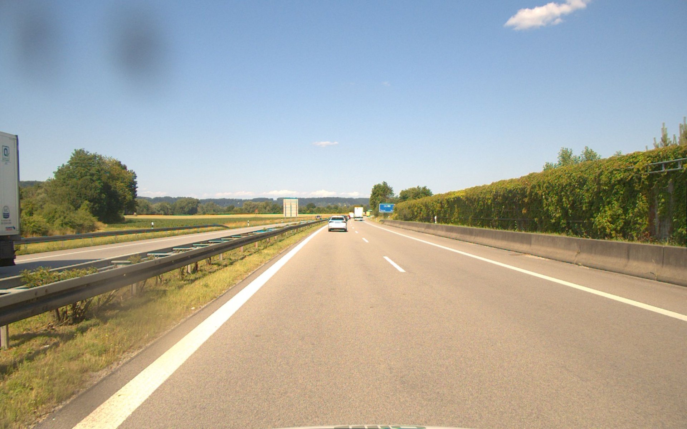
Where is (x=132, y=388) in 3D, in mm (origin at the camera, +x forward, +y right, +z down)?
(5303, -1990, 1550)

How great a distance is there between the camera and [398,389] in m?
5.32

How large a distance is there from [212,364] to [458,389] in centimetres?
256

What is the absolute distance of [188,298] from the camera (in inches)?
403

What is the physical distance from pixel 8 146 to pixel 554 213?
21309 millimetres

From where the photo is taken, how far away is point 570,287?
12794 millimetres

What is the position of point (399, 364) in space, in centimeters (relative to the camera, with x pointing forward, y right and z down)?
(618, 54, 156)

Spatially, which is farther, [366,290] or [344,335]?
[366,290]

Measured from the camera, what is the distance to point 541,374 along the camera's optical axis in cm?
583

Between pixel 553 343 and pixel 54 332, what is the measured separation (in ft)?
20.7

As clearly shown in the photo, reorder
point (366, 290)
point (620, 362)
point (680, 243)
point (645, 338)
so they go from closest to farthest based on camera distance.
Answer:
point (620, 362) < point (645, 338) < point (366, 290) < point (680, 243)

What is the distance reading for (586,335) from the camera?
25.5 feet

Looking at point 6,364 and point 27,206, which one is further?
point 27,206

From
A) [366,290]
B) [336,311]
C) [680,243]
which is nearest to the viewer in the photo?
[336,311]

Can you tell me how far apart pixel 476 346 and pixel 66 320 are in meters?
5.27

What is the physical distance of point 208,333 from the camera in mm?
7720

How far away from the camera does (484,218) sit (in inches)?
1567

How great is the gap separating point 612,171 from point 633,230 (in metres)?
2.10

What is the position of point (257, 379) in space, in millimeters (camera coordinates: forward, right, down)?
(5673, -900, 1575)

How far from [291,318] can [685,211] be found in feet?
43.9

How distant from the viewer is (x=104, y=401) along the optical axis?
195 inches

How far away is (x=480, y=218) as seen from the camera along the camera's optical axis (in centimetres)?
4073

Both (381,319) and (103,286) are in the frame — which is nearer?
(103,286)
